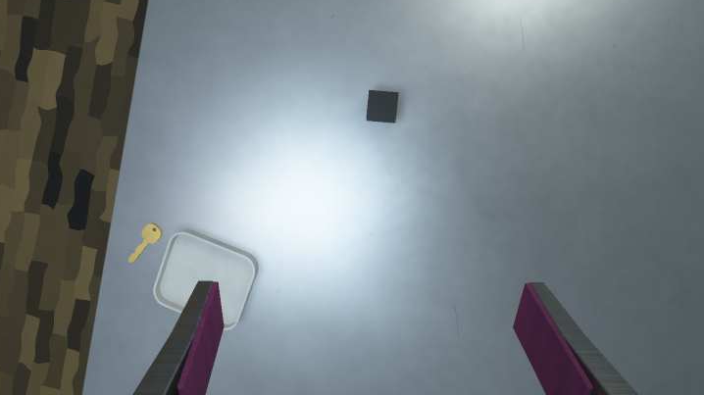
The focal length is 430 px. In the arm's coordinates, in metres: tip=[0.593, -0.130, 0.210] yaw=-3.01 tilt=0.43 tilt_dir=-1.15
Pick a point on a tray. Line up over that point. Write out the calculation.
Tray: pixel (205, 263)
Where the gripper would land: (376, 196)
Gap right in the image ≈ -0.174 m
Gap up in the image ≈ -0.074 m
Image right, in the arm's axes = (cos(yaw), sin(yaw)) = (cos(-3.01), sin(-3.01)) = (-0.991, -0.131)
Image up, in the arm's axes = (-sin(yaw), cos(yaw)) = (0.131, -0.991)
Move = gap right × image right + gap up × image up = -0.174 × (-0.991, -0.131) + (-0.074) × (0.131, -0.991) = (0.163, 0.096) m
Target = tip + move = (0.593, -0.130) + (0.163, 0.096) = (0.756, -0.034) m
Length of the move = √(0.163² + 0.096²) = 0.189 m
Lined up before the move (within 0.02 m)? 0.189 ≥ 0.02, so no
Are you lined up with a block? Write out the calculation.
Block: pixel (381, 106)
Where the gripper would land: (376, 196)
Gap right in the image ≈ 0.003 m
Gap up in the image ≈ 0.086 m
Image right, in the arm's axes = (cos(yaw), sin(yaw)) = (cos(-3.01), sin(-3.01)) = (-0.991, -0.131)
Image up, in the arm's axes = (-sin(yaw), cos(yaw)) = (0.131, -0.991)
Move = gap right × image right + gap up × image up = 0.003 × (-0.991, -0.131) + 0.086 × (0.131, -0.991) = (0.008, -0.086) m
Target = tip + move = (0.593, -0.130) + (0.008, -0.086) = (0.601, -0.216) m
Length of the move = √(0.008² + (-0.086)²) = 0.086 m
Lined up (within 0.02 m)? 0.086 ≥ 0.02, so no
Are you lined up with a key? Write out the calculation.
Key: pixel (148, 238)
Where the gripper would land: (376, 196)
Gap right in the image ≈ -0.236 m
Gap up in the image ≈ -0.051 m
Image right, in the arm's axes = (cos(yaw), sin(yaw)) = (cos(-3.01), sin(-3.01)) = (-0.991, -0.131)
Image up, in the arm's axes = (-sin(yaw), cos(yaw)) = (0.131, -0.991)
Move = gap right × image right + gap up × image up = -0.236 × (-0.991, -0.131) + (-0.051) × (0.131, -0.991) = (0.227, 0.081) m
Target = tip + move = (0.593, -0.130) + (0.227, 0.081) = (0.820, -0.049) m
Length of the move = √(0.227² + 0.081²) = 0.241 m
Lined up (within 0.02 m)? 0.241 ≥ 0.02, so no
